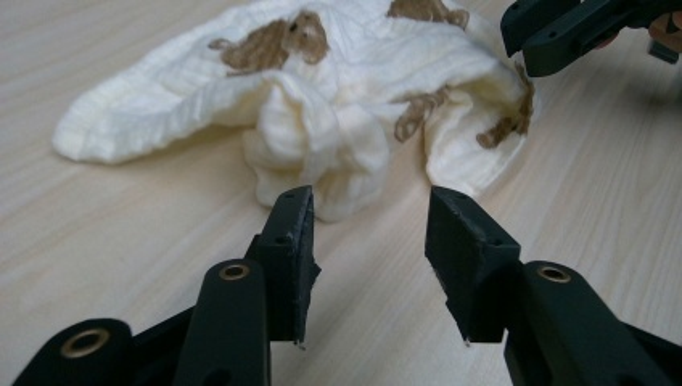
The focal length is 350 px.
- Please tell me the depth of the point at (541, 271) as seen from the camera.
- Maybe 2.7 inches.
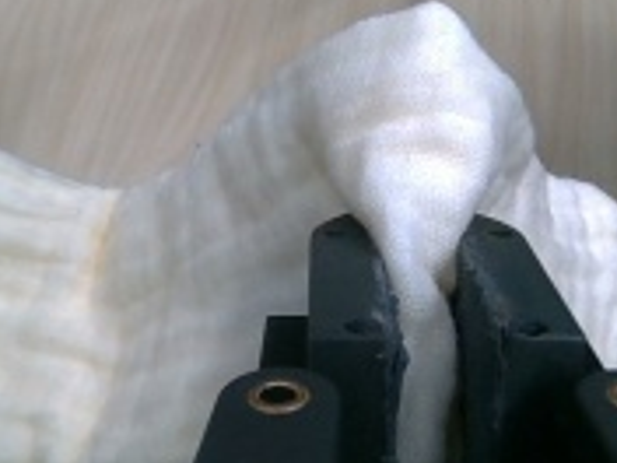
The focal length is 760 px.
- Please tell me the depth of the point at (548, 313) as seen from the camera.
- Maybe 3.1 inches.
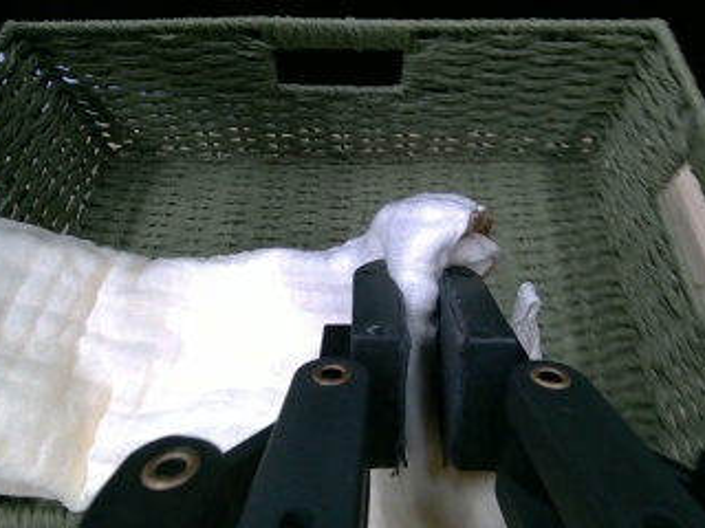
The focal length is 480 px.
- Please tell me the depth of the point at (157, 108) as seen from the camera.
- Maybe 13.3 inches.
